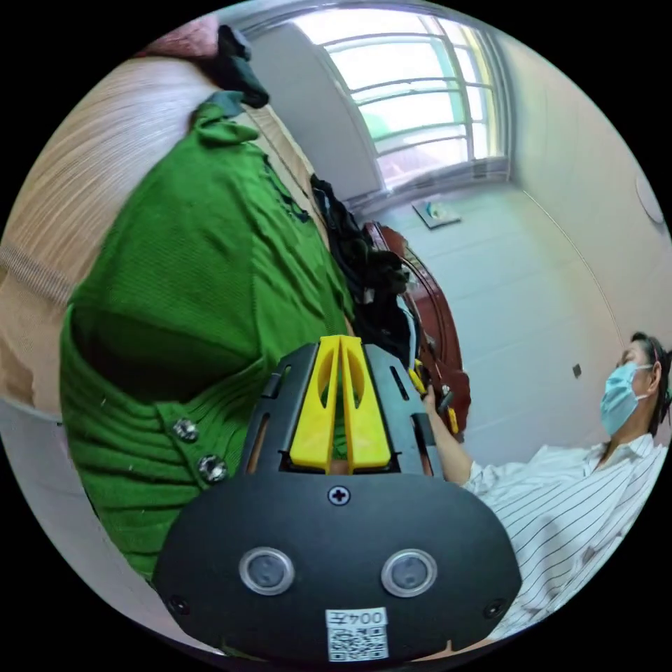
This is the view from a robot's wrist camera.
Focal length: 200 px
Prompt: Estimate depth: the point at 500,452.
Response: 1370 millimetres

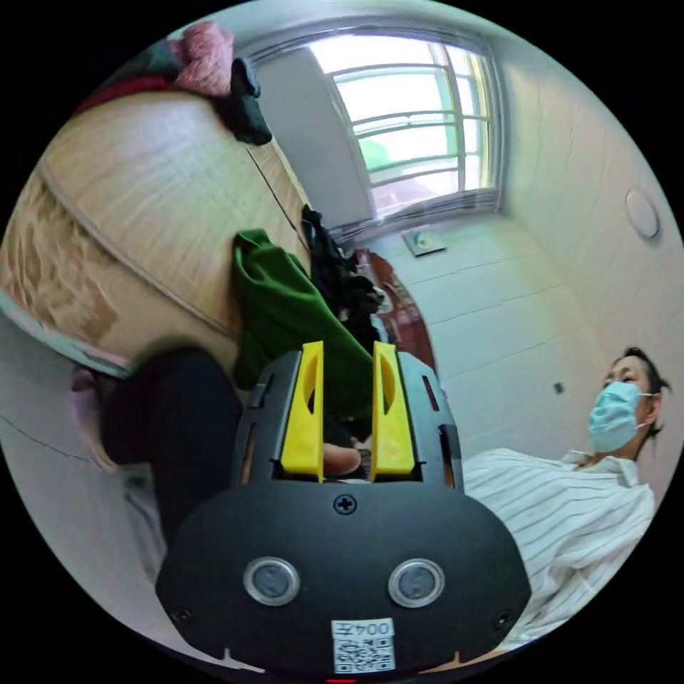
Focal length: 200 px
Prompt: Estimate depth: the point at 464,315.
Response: 2210 millimetres

